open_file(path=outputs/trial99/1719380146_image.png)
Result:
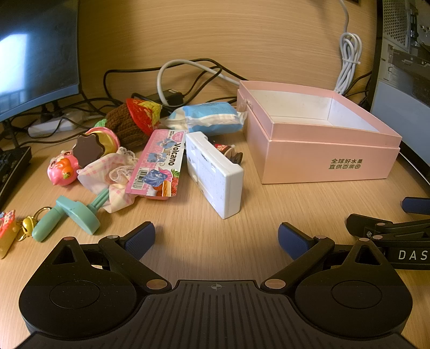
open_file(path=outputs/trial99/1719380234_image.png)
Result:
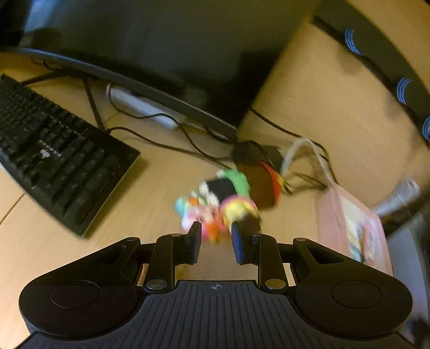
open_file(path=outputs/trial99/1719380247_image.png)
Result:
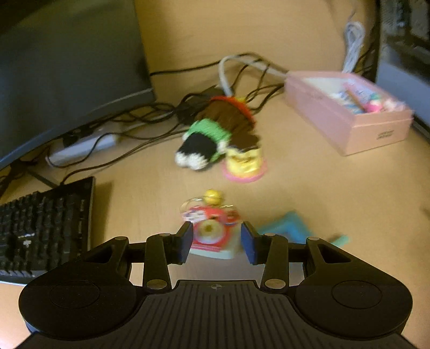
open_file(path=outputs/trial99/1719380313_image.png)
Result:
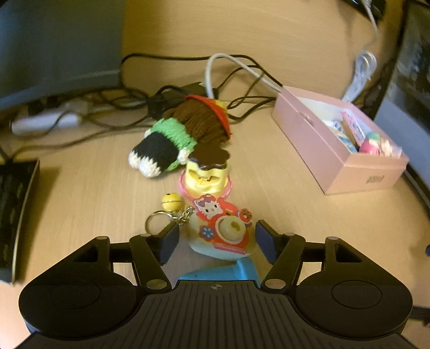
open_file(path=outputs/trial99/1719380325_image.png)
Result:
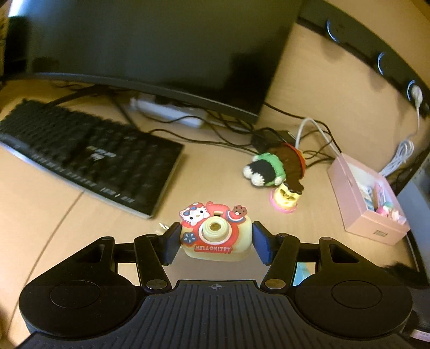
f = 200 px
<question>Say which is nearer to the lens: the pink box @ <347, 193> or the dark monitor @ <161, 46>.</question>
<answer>dark monitor</answer>
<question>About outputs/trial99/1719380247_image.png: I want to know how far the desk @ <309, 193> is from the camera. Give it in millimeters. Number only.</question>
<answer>219</answer>
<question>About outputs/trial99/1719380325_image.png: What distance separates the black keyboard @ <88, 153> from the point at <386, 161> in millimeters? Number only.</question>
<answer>757</answer>
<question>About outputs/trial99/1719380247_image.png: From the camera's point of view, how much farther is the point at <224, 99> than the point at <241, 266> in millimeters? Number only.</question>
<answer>93</answer>
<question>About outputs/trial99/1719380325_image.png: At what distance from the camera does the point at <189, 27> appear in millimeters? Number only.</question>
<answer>254</answer>
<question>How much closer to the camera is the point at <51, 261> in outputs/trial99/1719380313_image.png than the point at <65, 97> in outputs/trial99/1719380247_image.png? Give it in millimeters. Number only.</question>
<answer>71</answer>
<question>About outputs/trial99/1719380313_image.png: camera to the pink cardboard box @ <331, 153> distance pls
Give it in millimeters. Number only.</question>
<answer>219</answer>
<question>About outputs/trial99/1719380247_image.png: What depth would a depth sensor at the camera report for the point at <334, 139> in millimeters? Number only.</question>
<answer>265</answer>
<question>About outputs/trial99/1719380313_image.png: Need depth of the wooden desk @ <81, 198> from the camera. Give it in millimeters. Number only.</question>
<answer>181</answer>
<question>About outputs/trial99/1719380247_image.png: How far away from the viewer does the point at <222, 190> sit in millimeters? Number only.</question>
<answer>238</answer>
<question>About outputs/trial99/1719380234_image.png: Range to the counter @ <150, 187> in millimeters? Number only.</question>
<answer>269</answer>
